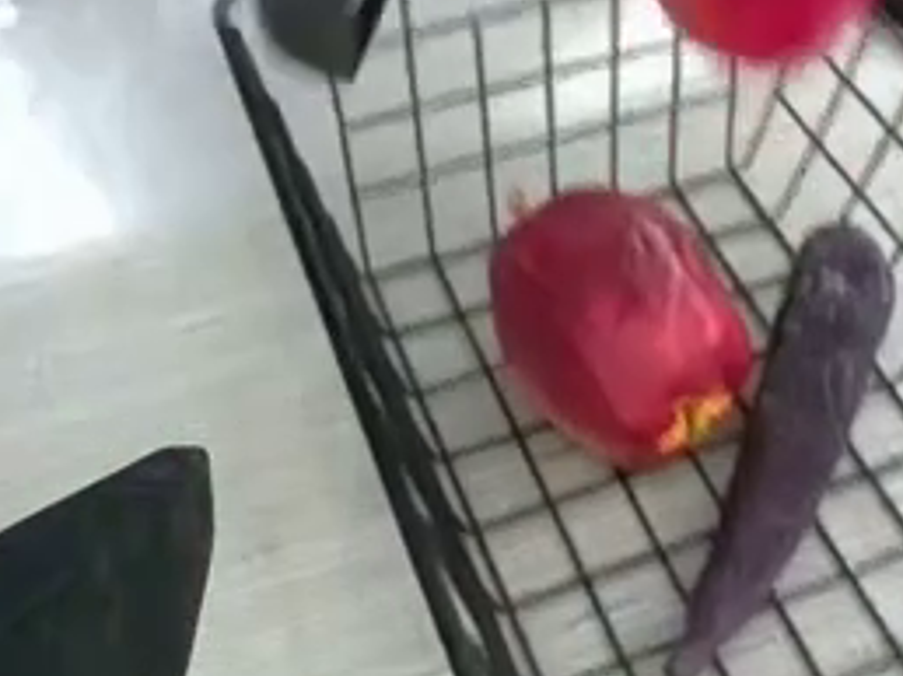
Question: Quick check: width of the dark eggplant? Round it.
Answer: 1 inch.

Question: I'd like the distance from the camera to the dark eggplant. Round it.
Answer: 14 inches.

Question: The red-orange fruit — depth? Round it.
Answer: 13 inches.

